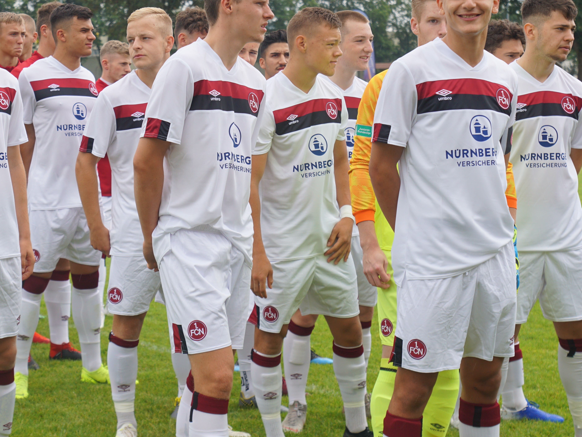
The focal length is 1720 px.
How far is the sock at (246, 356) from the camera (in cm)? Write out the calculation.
Opposite edges: (246, 322), (245, 399)
Actual size ≈ 34.6 cm
Size in the image = √((246 − 245)² + (399 − 322)²) = 77 px
Distance from the camera = focal length × actual size ÷ size in the image = 1720 × 34.6 ÷ 77 = 772.9 cm
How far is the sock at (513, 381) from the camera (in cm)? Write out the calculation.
Opposite edges: (510, 361), (515, 410)
Actual size ≈ 21.5 cm
Size in the image = √((515 − 510)² + (410 − 361)²) = 49 px
Distance from the camera = focal length × actual size ÷ size in the image = 1720 × 21.5 ÷ 49 = 754.7 cm
